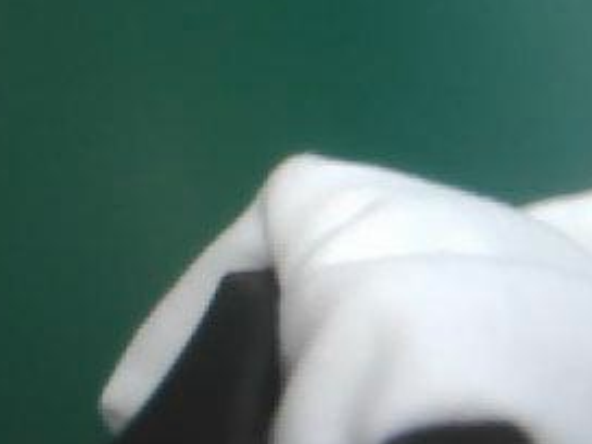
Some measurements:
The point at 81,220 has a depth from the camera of 321 millimeters.
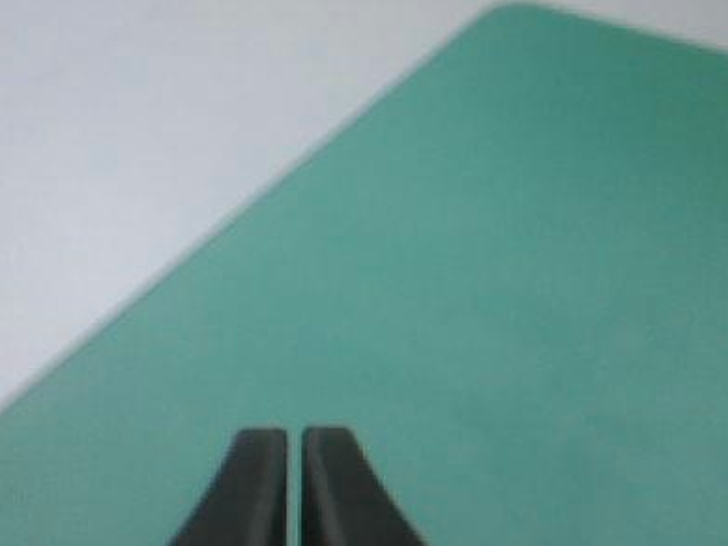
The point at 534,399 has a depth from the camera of 493 millimeters.
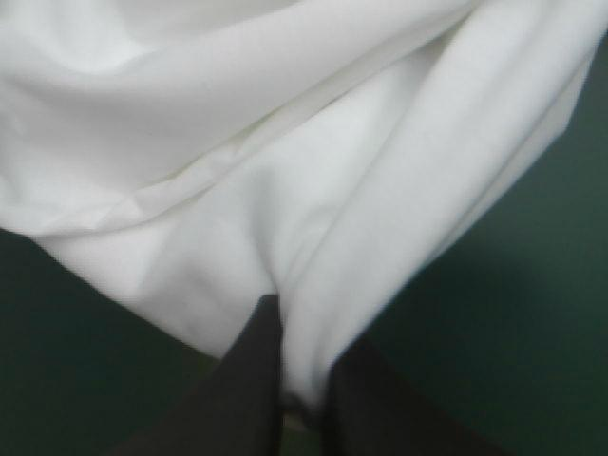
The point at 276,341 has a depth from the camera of 92 millimeters.
